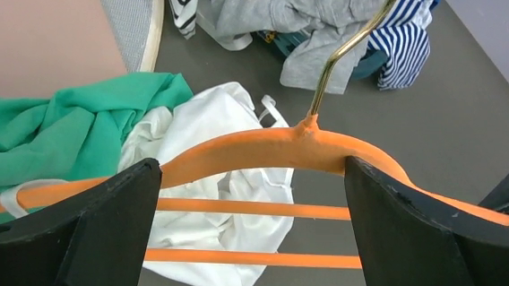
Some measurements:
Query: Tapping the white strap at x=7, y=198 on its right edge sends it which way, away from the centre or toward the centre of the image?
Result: away from the centre
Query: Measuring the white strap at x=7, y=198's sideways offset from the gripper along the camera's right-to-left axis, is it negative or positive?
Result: positive
